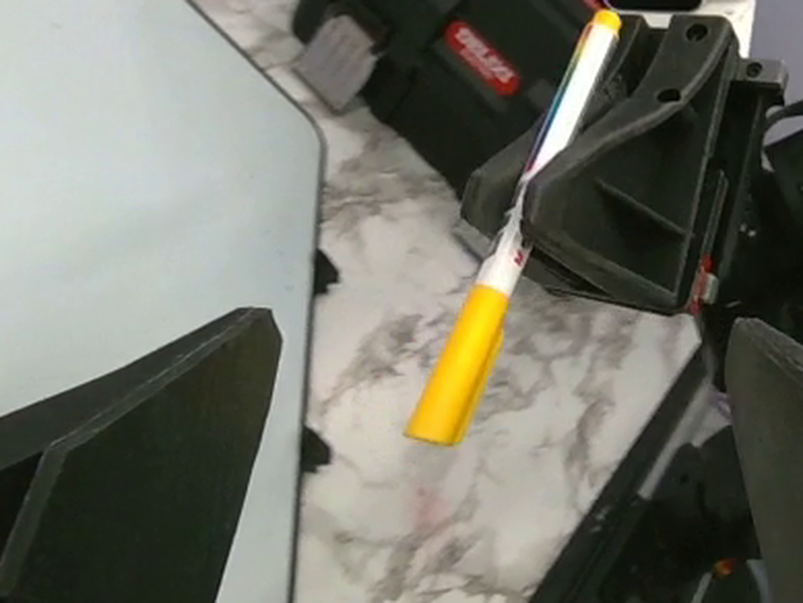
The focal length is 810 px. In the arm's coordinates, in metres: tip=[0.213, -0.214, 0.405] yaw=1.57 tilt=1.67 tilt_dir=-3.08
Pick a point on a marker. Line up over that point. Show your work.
Marker: at (453, 391)
Where the gripper would land: below the image
Offset right in the image ≈ 0.014 m
Offset up in the image ≈ 0.021 m
Image right, in the arm's axes = (cos(yaw), sin(yaw)) = (cos(1.57), sin(1.57)) = (0.001, 1.000)
Image up, in the arm's axes = (-sin(yaw), cos(yaw)) = (-1.000, 0.001)
Move = offset right × image right + offset up × image up = 0.014 × (0.001, 1.000) + 0.021 × (-1.000, 0.001) = (-0.021, 0.014) m
New position = tip + move = (0.213, -0.214) + (-0.021, 0.014) = (0.192, -0.200) m
Distance to move = √((-0.021)² + 0.014²) = 0.025 m
Lined up before moving (within 0.02 m)? 0.025 ≥ 0.02, so no
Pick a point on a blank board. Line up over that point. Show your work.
Blank board: at (87, 176)
Where the gripper would land: below the image
Offset right in the image ≈ -0.114 m
Offset up in the image ≈ 0.246 m
Image right, in the arm's axes = (cos(yaw), sin(yaw)) = (cos(1.57), sin(1.57)) = (0.001, 1.000)
Image up, in the arm's axes = (-sin(yaw), cos(yaw)) = (-1.000, 0.001)
Move = offset right × image right + offset up × image up = -0.114 × (0.001, 1.000) + 0.246 × (-1.000, 0.001) = (-0.246, -0.114) m
New position = tip + move = (0.213, -0.214) + (-0.246, -0.114) = (-0.033, -0.328) m
Distance to move = √((-0.246)² + (-0.114)²) = 0.271 m
Lined up before moving (within 0.02 m)? 0.271 ≥ 0.02, so no
